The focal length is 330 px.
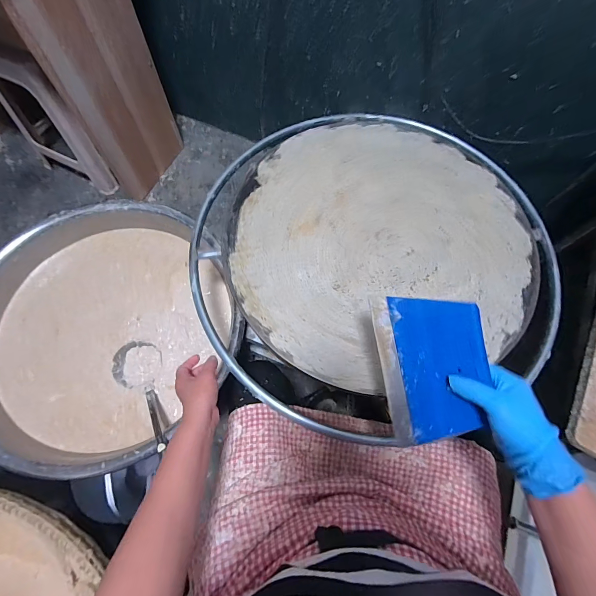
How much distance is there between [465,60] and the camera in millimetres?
856

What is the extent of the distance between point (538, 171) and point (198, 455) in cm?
117.6

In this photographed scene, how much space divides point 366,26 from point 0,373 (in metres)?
1.243

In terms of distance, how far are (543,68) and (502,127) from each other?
0.156m

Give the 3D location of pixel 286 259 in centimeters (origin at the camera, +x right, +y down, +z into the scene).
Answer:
(-2.1, -7.0, 58.5)

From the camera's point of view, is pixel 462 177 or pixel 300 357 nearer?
pixel 300 357

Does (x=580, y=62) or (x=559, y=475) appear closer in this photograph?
(x=559, y=475)

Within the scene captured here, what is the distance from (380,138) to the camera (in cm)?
70.4

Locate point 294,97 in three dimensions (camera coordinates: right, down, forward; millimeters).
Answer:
(-13, -716, 1164)

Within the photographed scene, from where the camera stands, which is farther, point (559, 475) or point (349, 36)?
point (349, 36)

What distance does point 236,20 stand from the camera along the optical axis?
39.37 inches

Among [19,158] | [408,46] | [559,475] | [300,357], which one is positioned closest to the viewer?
[559,475]

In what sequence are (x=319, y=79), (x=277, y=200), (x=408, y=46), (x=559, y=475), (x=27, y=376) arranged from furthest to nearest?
(x=319, y=79)
(x=408, y=46)
(x=27, y=376)
(x=277, y=200)
(x=559, y=475)

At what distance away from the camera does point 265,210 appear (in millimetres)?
624

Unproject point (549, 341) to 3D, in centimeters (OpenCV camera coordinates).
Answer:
(45.0, 7.8, 58.2)

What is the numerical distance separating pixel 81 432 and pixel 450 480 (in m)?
0.717

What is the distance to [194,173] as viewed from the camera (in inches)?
52.63

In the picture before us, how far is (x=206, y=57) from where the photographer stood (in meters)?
1.166

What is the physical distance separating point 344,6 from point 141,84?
669mm

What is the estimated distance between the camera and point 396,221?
0.627 m

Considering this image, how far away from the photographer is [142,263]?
81.8 cm

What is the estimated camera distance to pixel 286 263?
22.94 inches

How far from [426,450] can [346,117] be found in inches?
29.11
